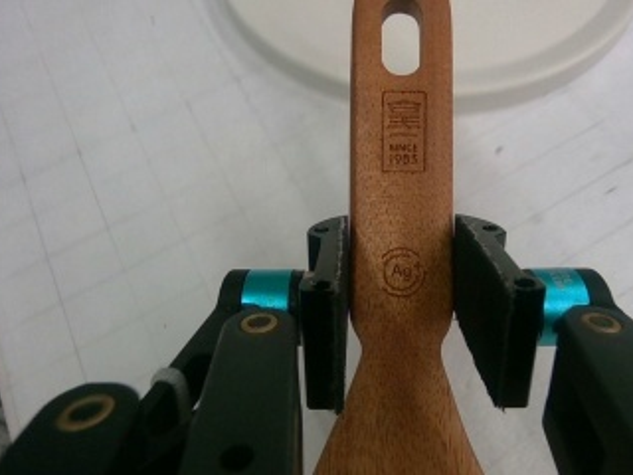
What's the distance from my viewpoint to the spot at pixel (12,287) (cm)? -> 16.5 cm
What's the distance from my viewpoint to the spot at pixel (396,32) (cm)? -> 17.5 cm
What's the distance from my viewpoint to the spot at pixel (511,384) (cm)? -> 7.2 cm
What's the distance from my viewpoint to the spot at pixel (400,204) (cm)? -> 8.6 cm
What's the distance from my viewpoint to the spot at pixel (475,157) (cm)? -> 16.2 cm
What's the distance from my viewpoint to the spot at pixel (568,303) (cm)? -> 7.2 cm
